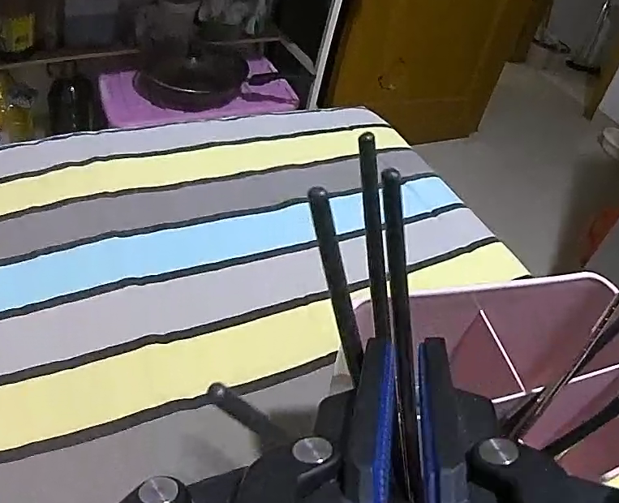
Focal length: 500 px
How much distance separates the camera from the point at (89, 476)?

Approximately 246 millimetres.

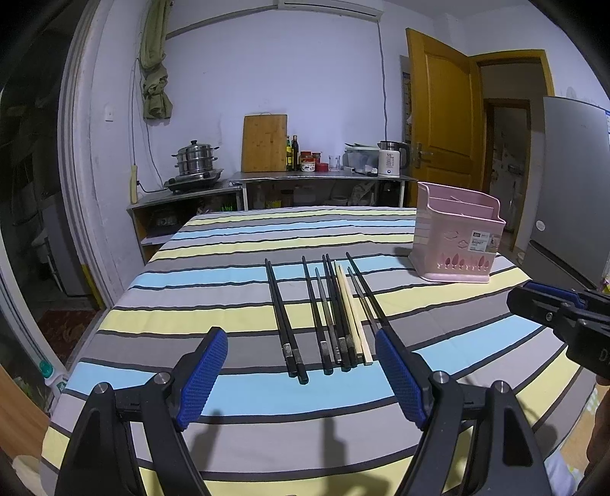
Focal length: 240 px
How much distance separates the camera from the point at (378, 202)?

Approximately 1795 millimetres.

